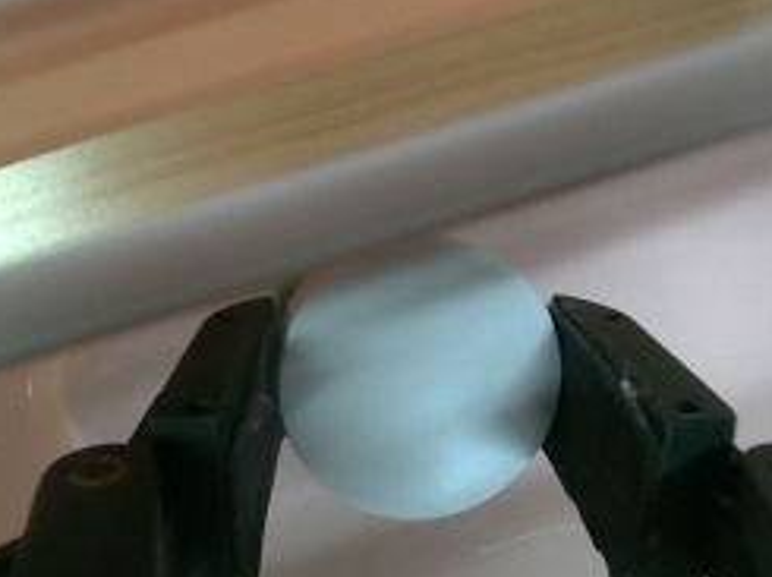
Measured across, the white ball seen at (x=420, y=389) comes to 3.8 cm.
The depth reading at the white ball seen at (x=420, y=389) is 9.2 cm.
